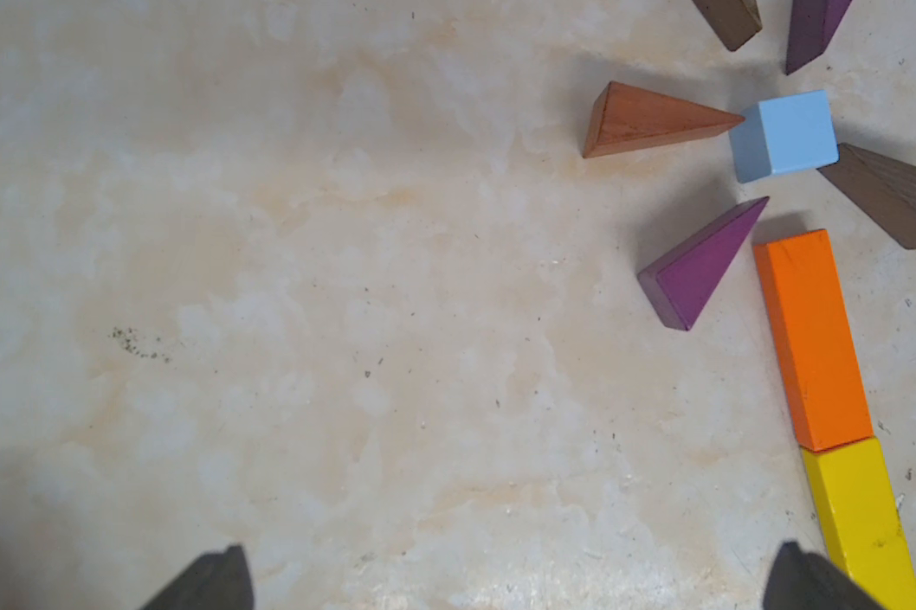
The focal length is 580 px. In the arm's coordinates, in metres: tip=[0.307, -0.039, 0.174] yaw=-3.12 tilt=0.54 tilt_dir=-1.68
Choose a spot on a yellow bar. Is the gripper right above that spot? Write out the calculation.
Yellow bar: at (845, 472)
Going straight down, the gripper lands at: (464, 391)
Offset right in the picture ≈ 0.164 m
Offset up in the picture ≈ -0.033 m
Picture right, in the arm's axes = (cos(yaw), sin(yaw)) = (cos(-3.12), sin(-3.12)) = (-1.000, -0.022)
Picture up, in the arm's axes = (-sin(yaw), cos(yaw)) = (0.022, -1.000)
Move = offset right × picture right + offset up × picture up = 0.164 × (-1.000, -0.022) + (-0.033) × (0.022, -1.000) = (-0.165, 0.029) m
Goal = tip + move = (0.307, -0.039) + (-0.165, 0.029) = (0.142, -0.010) m
Length of the move = √((-0.165)² + 0.029²) = 0.168 m
Lined up (within 0.02 m)? 0.168 ≥ 0.02, so no
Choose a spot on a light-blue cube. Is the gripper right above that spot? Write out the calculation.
Light-blue cube: at (787, 137)
Going straight down, the gripper lands at: (464, 391)
Offset right in the picture ≈ 0.132 m
Offset up in the picture ≈ 0.100 m
Picture right, in the arm's axes = (cos(yaw), sin(yaw)) = (cos(-3.12), sin(-3.12)) = (-1.000, -0.022)
Picture up, in the arm's axes = (-sin(yaw), cos(yaw)) = (0.022, -1.000)
Move = offset right × picture right + offset up × picture up = 0.132 × (-1.000, -0.022) + 0.100 × (0.022, -1.000) = (-0.130, -0.103) m
Goal = tip + move = (0.307, -0.039) + (-0.130, -0.103) = (0.177, -0.142) m
Length of the move = √((-0.130)² + (-0.103)²) = 0.166 m
Lined up (within 0.02 m)? 0.166 ≥ 0.02, so no
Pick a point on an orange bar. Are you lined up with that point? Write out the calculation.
Orange bar: at (793, 263)
Going straight down, the gripper lands at: (464, 391)
Offset right in the picture ≈ 0.143 m
Offset up in the picture ≈ 0.052 m
Picture right, in the arm's axes = (cos(yaw), sin(yaw)) = (cos(-3.12), sin(-3.12)) = (-1.000, -0.022)
Picture up, in the arm's axes = (-sin(yaw), cos(yaw)) = (0.022, -1.000)
Move = offset right × picture right + offset up × picture up = 0.143 × (-1.000, -0.022) + 0.052 × (0.022, -1.000) = (-0.142, -0.055) m
Goal = tip + move = (0.307, -0.039) + (-0.142, -0.055) = (0.165, -0.094) m
Length of the move = √((-0.142)² + (-0.055)²) = 0.152 m
Lined up (within 0.02 m)? 0.152 ≥ 0.02, so no
